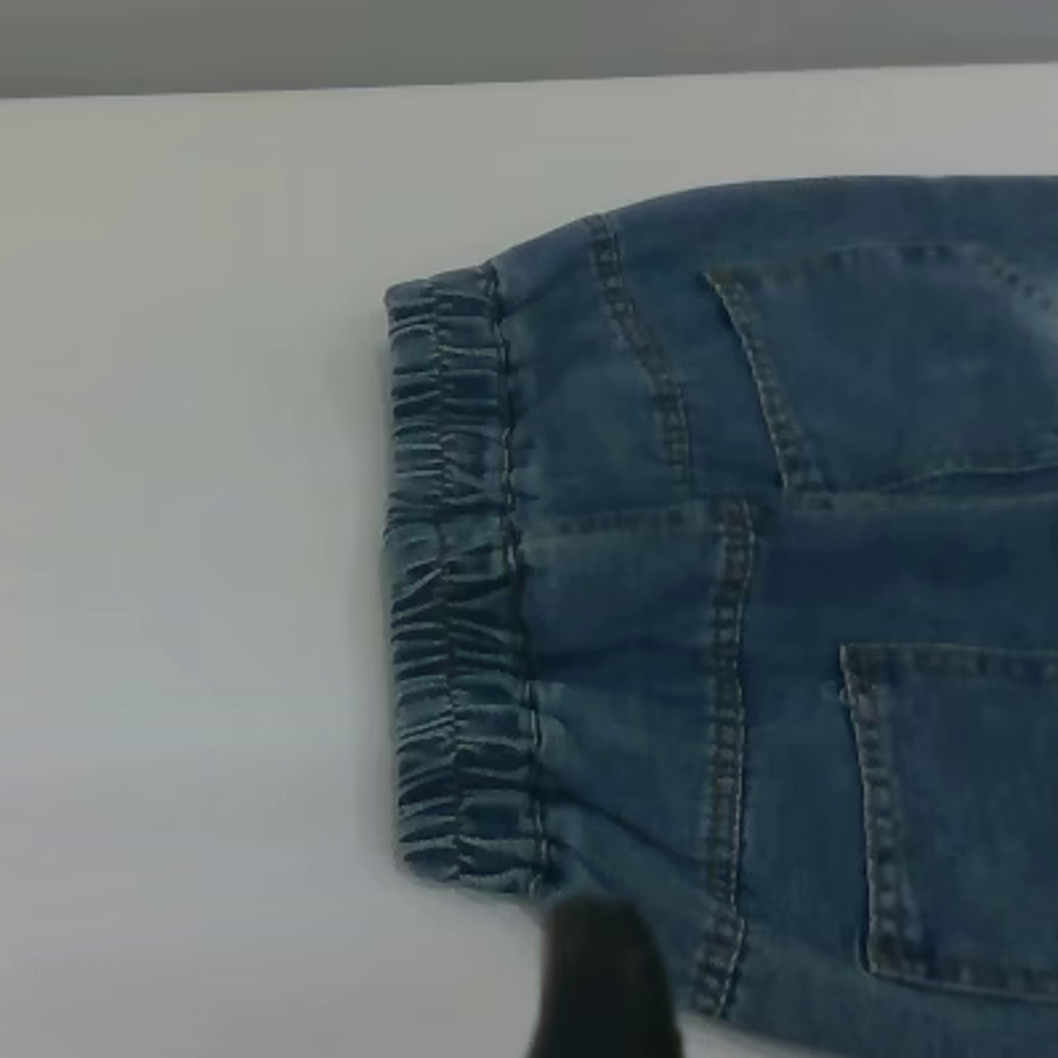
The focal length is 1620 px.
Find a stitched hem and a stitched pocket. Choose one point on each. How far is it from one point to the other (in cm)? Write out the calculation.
Stitched hem: pixel (466, 719), depth ~ 50.1 cm
Stitched pocket: pixel (1040, 782), depth ~ 49.5 cm
Difference across the image ~ 17.4 cm
Depth difference = 50.1 - 49.5 = 0.6 cm
Distance = sqrt(difference across the image**2 + depth difference**2) = sqrt(17.4**2 + 0.6**2) = 17.4 cm
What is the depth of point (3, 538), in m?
0.564
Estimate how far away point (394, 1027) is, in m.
0.458
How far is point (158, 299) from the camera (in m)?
0.638
